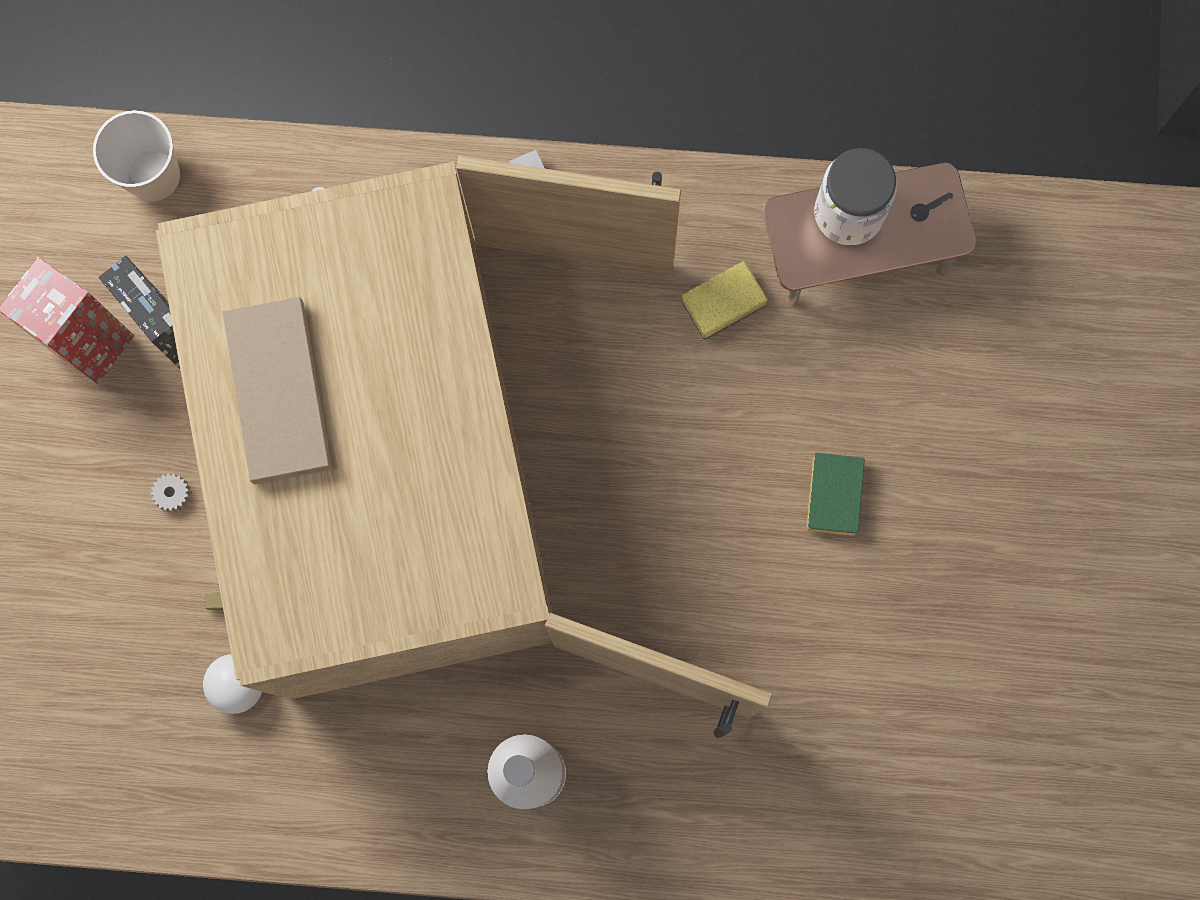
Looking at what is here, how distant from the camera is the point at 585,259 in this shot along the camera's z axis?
2.217 metres

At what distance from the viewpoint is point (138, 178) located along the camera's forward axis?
2.249 metres

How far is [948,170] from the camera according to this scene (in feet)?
7.024

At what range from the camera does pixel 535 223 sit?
2106mm

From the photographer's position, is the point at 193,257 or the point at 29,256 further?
the point at 29,256

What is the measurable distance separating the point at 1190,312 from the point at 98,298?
1290mm

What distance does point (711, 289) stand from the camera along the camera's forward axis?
2.194m

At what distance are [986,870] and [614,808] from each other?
16.58 inches

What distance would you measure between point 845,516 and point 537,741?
0.462m

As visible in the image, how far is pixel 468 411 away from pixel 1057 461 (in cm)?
72.0

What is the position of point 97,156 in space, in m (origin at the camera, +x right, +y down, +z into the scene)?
(-0.578, -0.338, 2.162)

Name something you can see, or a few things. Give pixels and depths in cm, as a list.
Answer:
- bottle (526, 772): 182.7 cm
- jar (855, 196): 201.5 cm

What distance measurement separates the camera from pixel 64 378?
7.253ft

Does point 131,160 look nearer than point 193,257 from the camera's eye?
No

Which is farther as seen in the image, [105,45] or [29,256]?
[105,45]

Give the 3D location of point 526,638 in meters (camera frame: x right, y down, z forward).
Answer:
(-0.079, 0.203, 2.026)

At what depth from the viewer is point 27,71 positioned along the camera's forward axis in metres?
3.074

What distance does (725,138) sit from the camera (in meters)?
3.041
